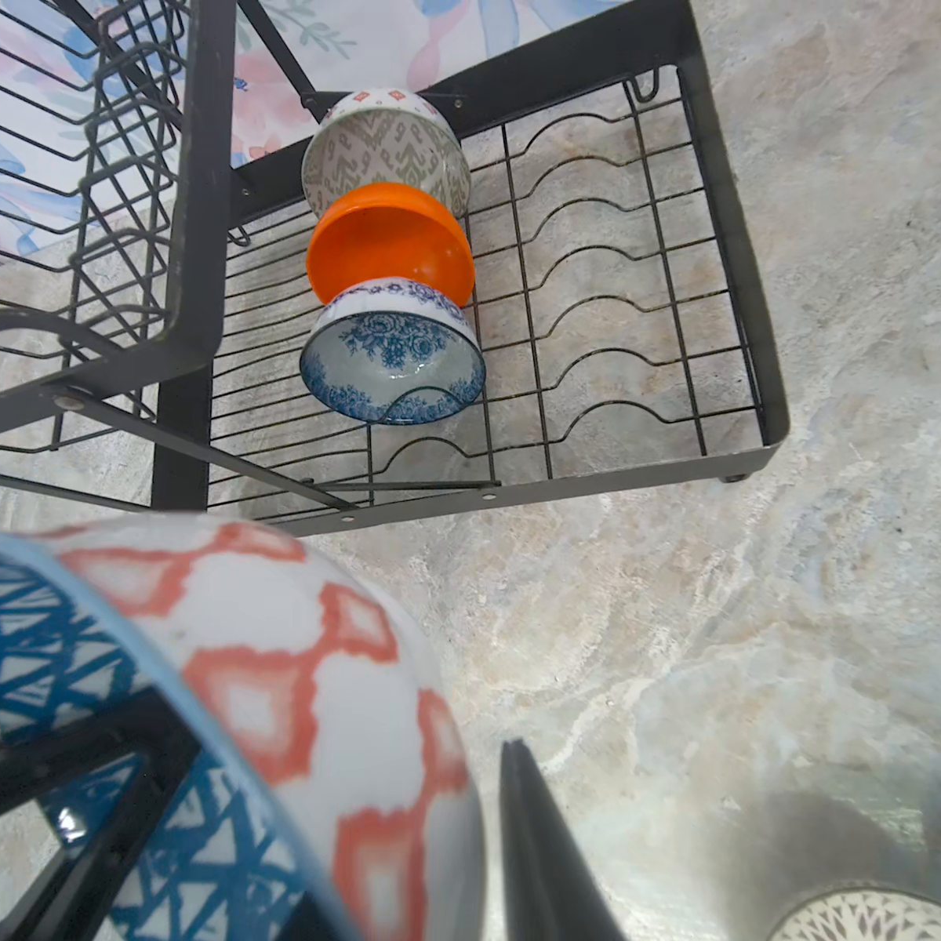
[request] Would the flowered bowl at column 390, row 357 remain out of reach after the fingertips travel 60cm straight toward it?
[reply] no
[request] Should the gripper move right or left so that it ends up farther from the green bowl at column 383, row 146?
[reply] right
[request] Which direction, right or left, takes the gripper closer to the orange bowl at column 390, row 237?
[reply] left
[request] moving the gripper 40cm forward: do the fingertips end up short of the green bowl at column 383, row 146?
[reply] no
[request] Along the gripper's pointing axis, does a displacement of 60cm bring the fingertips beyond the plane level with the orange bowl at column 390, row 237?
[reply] yes
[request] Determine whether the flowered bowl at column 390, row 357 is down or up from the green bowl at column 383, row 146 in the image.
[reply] down
